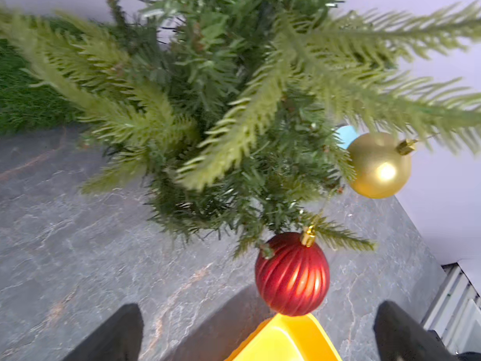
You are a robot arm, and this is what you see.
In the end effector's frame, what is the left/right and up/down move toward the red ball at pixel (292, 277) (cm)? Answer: right by 2.6; down by 5.1
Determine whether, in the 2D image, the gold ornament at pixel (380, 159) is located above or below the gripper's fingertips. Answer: above
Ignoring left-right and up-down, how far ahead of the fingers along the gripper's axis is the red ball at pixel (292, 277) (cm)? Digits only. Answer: 6.4
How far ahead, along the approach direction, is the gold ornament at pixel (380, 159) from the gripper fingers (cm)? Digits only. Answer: 13.8
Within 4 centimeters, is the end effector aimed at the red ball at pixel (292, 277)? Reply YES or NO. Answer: NO
